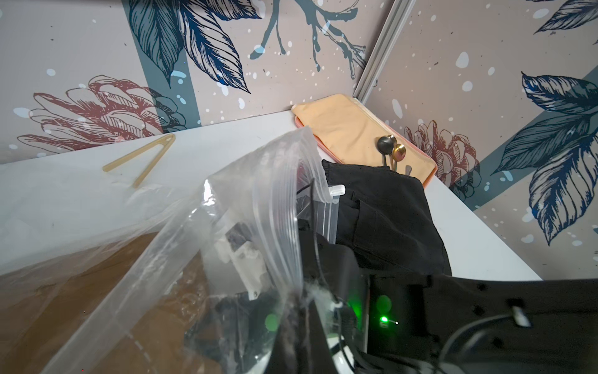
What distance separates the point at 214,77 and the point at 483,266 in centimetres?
73.3

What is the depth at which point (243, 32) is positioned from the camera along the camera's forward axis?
1.543ft

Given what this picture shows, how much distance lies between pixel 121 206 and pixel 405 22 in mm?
824

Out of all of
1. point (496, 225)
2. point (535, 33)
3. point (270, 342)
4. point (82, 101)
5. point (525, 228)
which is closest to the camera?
point (270, 342)

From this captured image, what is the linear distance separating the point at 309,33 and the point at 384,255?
54.2 centimetres

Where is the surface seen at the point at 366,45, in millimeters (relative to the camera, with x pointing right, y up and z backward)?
(229, 428, -698)

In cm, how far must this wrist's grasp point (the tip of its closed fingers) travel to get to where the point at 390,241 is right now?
29.3

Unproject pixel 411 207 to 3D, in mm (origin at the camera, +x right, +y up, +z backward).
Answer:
(220, -44, -405)

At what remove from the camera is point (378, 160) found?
1.909 feet

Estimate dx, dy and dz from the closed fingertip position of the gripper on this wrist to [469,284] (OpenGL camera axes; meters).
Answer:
(0.133, -0.024, -0.068)

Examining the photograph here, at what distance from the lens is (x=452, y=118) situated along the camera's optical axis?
1.932 ft

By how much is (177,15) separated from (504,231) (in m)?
0.903

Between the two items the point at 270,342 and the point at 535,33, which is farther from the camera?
the point at 535,33

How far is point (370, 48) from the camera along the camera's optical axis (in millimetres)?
715

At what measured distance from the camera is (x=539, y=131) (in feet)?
1.505

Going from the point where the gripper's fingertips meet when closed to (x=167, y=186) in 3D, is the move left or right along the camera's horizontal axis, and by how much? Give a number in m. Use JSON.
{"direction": "left", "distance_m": 0.251}

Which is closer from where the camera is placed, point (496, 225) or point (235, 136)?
point (235, 136)

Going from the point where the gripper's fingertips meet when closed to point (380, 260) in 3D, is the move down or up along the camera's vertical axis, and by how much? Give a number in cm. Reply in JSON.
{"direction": "down", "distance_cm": 6.1}

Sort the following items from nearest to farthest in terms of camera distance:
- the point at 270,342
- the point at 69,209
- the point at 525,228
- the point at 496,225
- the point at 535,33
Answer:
1. the point at 270,342
2. the point at 69,209
3. the point at 535,33
4. the point at 525,228
5. the point at 496,225

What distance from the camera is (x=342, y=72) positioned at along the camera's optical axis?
720 millimetres

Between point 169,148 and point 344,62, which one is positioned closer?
point 169,148

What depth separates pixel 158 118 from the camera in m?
0.482

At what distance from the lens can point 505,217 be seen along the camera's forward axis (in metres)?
0.556

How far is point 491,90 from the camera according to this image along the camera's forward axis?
0.504m

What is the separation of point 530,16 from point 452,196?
0.385 meters

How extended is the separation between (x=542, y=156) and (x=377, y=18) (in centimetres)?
54.6

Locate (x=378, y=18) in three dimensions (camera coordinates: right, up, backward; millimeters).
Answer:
(252, 478, -650)
